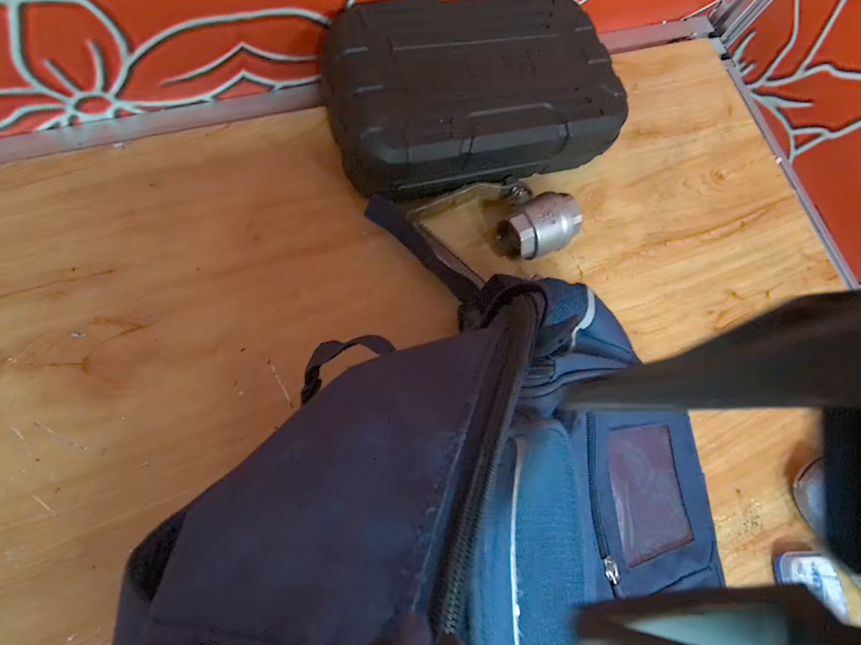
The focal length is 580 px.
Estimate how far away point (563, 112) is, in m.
0.474
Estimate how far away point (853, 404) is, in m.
0.118
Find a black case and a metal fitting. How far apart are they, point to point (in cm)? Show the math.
Black case: at (466, 90), depth: about 45.5 cm
Metal fitting: at (540, 224), depth: about 47.0 cm
Difference across the image: about 11.3 cm
Depth difference = 47.0 - 45.5 = 1.5 cm
Total distance = sqrt(difference across the image^2 + depth difference^2) = sqrt(11.3^2 + 1.5^2) = 11.4 cm
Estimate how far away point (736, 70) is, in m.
0.686
